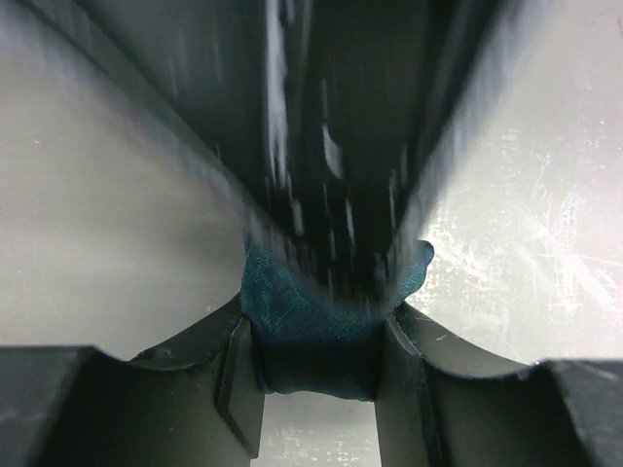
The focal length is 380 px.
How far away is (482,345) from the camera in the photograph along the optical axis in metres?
0.16

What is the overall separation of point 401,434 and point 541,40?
157mm

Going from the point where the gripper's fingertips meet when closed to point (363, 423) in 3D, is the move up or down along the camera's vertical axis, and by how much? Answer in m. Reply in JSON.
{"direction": "down", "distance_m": 0.059}

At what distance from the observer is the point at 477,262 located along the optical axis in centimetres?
15.4

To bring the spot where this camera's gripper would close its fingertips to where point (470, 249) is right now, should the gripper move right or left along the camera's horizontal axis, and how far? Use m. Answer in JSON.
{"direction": "right", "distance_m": 0.062}

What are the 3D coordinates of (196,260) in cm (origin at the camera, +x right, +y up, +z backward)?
(-4.8, -1.0, -15.2)

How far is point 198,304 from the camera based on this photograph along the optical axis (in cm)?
15.3

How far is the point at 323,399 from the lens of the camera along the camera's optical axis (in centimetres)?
15.5

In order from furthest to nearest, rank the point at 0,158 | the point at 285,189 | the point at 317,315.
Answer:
1. the point at 0,158
2. the point at 317,315
3. the point at 285,189

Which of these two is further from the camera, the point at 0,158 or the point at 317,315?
the point at 0,158

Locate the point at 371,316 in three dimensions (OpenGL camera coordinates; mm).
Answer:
(15, -23, -104)

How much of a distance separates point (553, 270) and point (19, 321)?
0.22 metres

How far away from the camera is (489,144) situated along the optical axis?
15.1 cm

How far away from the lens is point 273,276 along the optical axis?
10.5 cm

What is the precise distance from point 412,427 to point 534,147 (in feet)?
0.43

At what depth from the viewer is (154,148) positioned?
149 mm

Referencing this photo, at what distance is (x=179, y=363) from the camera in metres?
0.07

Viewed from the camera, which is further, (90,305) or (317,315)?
(90,305)

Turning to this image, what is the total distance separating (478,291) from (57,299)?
17.0 cm

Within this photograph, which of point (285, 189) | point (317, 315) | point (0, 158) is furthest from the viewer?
point (0, 158)

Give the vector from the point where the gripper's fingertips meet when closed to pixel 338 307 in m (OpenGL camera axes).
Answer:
(0.005, -0.001, 0.044)

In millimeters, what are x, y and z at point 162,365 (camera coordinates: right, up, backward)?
(-26, -22, -64)

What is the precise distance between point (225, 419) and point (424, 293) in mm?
104

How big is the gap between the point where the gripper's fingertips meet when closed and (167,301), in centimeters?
6.1

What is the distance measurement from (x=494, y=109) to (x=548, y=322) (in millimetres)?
90

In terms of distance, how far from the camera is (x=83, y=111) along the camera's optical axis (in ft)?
0.48

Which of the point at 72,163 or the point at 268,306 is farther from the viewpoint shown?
the point at 72,163
